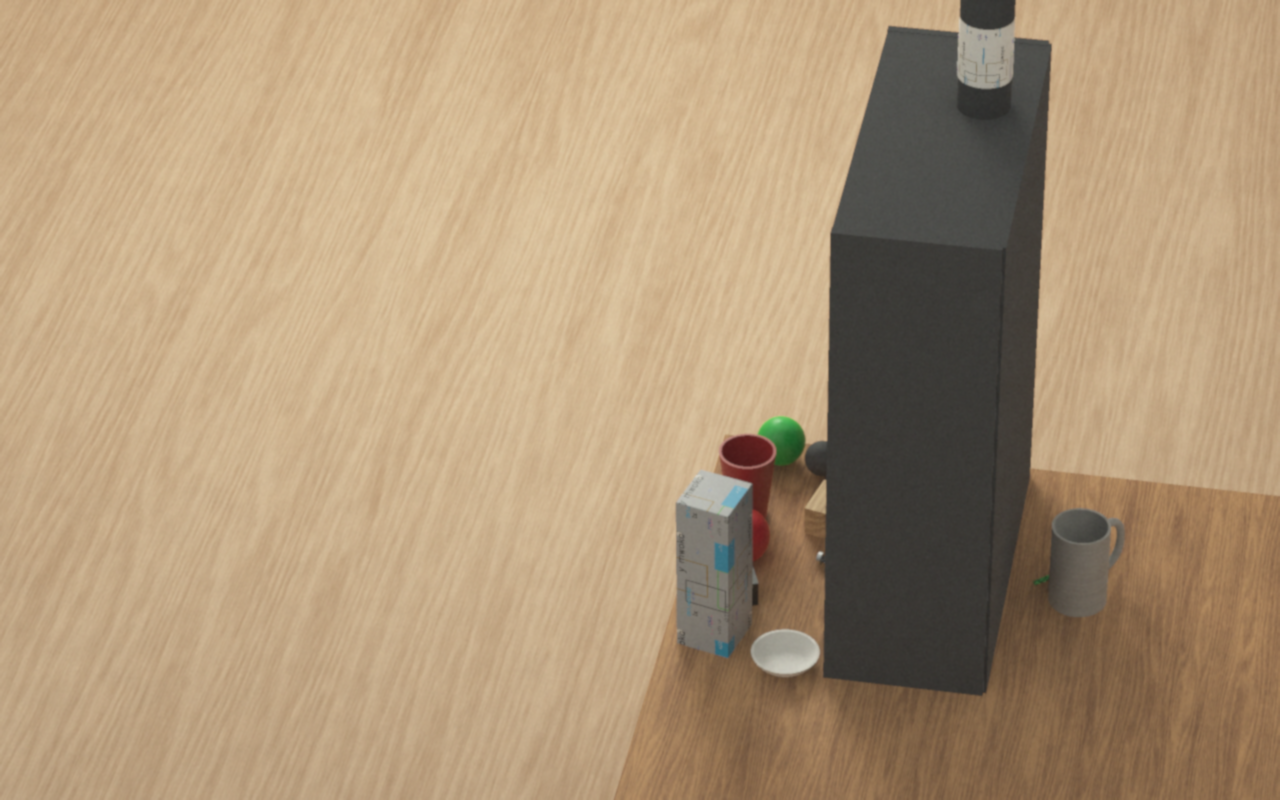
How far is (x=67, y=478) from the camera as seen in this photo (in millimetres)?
6409

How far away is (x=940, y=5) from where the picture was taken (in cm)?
740.1

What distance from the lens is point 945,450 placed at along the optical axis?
15.914 feet

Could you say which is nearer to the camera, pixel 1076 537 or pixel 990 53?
pixel 990 53

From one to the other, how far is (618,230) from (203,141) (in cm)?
70.7

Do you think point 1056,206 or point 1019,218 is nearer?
point 1019,218

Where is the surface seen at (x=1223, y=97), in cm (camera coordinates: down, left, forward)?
(-48.3, -93.2, 716.8)

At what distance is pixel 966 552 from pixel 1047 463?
4.917 ft

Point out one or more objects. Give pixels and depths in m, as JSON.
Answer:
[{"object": "mug", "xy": [1082, 560], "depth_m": 5.106}, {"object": "box", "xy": [714, 563], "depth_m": 5.030}]

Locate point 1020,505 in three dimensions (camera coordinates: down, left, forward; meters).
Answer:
(0.124, -0.446, 5.261)

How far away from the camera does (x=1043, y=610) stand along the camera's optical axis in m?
5.166

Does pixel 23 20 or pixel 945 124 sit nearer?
pixel 945 124

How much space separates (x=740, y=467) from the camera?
5236mm

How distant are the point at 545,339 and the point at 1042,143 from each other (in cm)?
176.3

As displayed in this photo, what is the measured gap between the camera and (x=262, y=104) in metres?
7.186

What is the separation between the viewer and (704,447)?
6.449 meters

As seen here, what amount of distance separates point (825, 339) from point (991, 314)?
6.321 feet

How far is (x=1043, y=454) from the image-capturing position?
6426 mm
